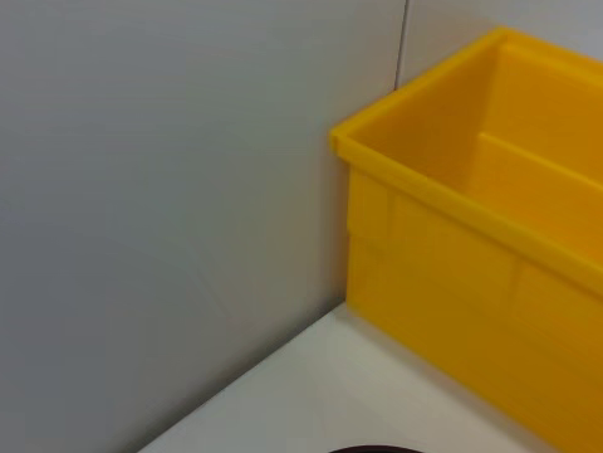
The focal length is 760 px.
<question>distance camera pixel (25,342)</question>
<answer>The range from the camera to pixel (25,342) is 27.3 centimeters.</answer>
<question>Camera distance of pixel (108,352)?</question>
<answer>Pixel (108,352) is at a depth of 31.0 centimeters.</answer>
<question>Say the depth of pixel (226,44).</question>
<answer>Pixel (226,44) sits 27.3 centimeters from the camera.</answer>
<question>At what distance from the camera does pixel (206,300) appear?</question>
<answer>Pixel (206,300) has a depth from the camera of 34.2 centimeters.</answer>
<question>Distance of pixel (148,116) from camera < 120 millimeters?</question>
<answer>No.</answer>
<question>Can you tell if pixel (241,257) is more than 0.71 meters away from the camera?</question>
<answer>No.</answer>
